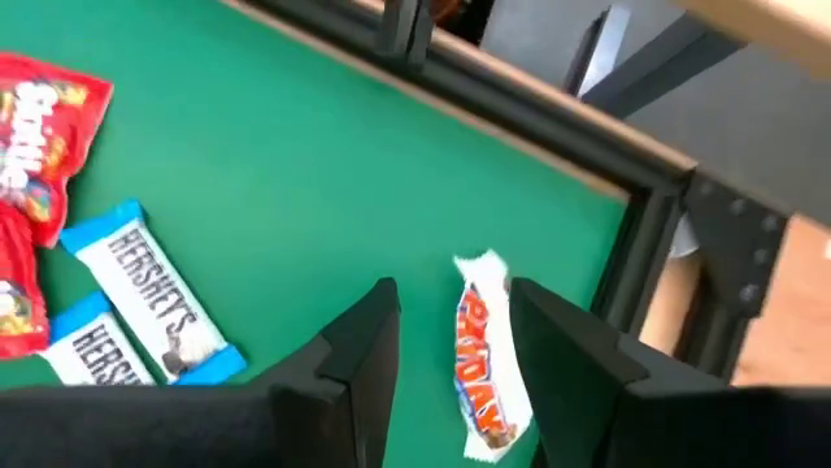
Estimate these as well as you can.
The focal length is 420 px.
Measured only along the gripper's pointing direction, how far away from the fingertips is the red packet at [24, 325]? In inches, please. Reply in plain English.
The forward offset of the red packet at [24, 325] from the gripper's fingertips along the gripper's pointing direction is 2.3 inches.
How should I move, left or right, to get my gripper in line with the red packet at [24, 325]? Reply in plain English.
To grasp the red packet at [24, 325], the jaws have to slide left.
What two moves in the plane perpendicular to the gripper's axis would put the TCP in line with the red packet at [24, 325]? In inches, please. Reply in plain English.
Aligning the claw with the red packet at [24, 325] in the tool frame takes 7.0 inches left and 1.7 inches down.
